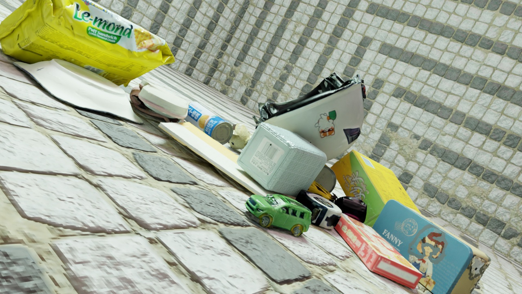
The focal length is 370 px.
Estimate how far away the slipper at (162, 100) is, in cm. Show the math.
Edge pixels: (131, 90), (187, 114)
True size across the view: about 11.5 cm
Size in the image = sqrt((187 - 131)^2 + (114 - 90)^2) = 61 px
Distance from the camera = focal length * true size / size in the image = 370 * 11.5 / 61 = 69.8 cm
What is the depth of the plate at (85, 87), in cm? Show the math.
Edge pixels: (14, 65), (138, 116)
True size across the view: about 20.6 cm
Size in the image = sqrt((138 - 14)^2 + (116 - 65)^2) = 134 px
Distance from the camera = focal length * true size / size in the image = 370 * 20.6 / 134 = 56.9 cm
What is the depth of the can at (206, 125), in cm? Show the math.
Edge pixels: (188, 108), (231, 136)
True size across the view: about 11.2 cm
Size in the image = sqrt((231 - 188)^2 + (136 - 108)^2) = 51 px
Distance from the camera = focal length * true size / size in the image = 370 * 11.2 / 51 = 81.3 cm
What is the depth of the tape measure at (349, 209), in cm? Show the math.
Edge pixels: (334, 200), (366, 215)
True size across the view: about 6.1 cm
Size in the image = sqrt((366 - 334)^2 + (215 - 200)^2) = 35 px
Distance from the camera = focal length * true size / size in the image = 370 * 6.1 / 35 = 64.5 cm
